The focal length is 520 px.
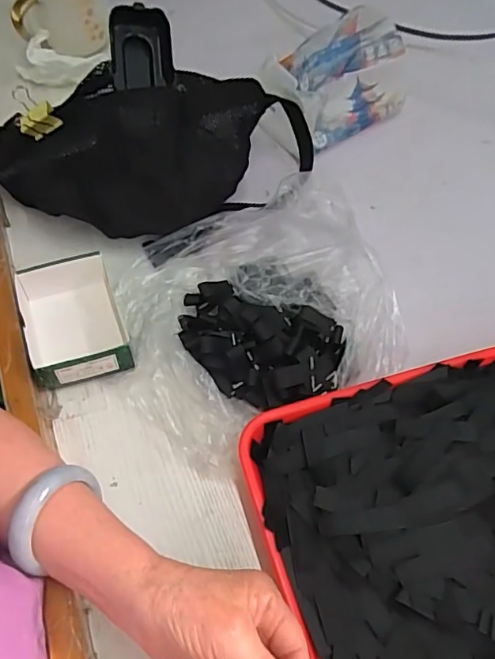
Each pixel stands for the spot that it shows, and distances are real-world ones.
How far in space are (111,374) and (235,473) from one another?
13.7cm

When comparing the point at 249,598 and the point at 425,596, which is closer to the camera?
the point at 249,598

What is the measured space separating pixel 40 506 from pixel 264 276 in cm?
26.5

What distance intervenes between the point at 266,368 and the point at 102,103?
0.27 m

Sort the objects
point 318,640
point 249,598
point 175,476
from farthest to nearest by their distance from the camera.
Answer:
point 175,476, point 318,640, point 249,598

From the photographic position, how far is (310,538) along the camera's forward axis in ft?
1.17

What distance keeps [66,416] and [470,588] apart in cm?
32.8

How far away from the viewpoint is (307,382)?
41.5 cm

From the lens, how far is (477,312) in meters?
0.50

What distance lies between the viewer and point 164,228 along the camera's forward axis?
491 mm

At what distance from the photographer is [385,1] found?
2.424 ft

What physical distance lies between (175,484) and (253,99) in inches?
15.14

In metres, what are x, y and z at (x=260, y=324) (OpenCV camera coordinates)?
(0.009, -0.002, 0.437)

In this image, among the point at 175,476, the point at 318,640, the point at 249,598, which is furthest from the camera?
the point at 175,476

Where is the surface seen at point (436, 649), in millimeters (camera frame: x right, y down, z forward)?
(123, 211, 332)

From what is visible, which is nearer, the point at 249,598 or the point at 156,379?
the point at 249,598

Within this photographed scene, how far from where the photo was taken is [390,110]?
61.2cm

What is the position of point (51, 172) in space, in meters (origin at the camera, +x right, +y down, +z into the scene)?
(-0.181, -0.141, 0.482)

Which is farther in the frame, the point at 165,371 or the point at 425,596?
the point at 165,371

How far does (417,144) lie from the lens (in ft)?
1.95

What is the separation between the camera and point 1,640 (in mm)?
248

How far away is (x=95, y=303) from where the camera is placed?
1.596 ft

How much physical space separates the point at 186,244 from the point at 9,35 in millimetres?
457
